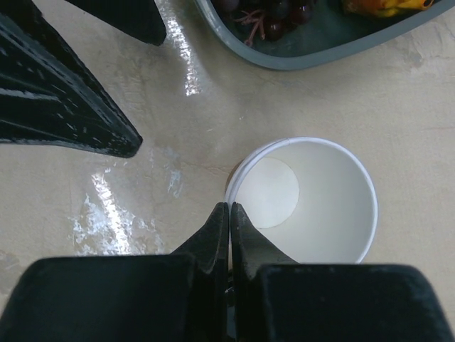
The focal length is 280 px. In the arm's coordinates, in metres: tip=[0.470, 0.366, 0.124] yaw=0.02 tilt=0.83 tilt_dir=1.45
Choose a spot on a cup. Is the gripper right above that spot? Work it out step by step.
Cup: pixel (303, 190)
Spot straight below the gripper: (213, 188)
Error right in the image ≈ 0.067 m
Error up in the image ≈ 0.002 m
Image right, in the arm's axes = (cos(yaw), sin(yaw)) = (cos(0.02), sin(0.02)) = (1.000, 0.020)
Image up, in the arm's axes = (-sin(yaw), cos(yaw)) = (-0.020, 1.000)
Move = error right * image right + error up * image up = 0.067 * (1.000, 0.020) + 0.002 * (-0.020, 1.000) = (0.067, 0.003) m
Target = tip + move = (0.470, 0.366) + (0.067, 0.003) = (0.537, 0.369) m
Distance to move = sqrt(0.067^2 + 0.003^2) = 0.067 m
Lined up (within 0.02 m)? 0.067 >= 0.02, so no
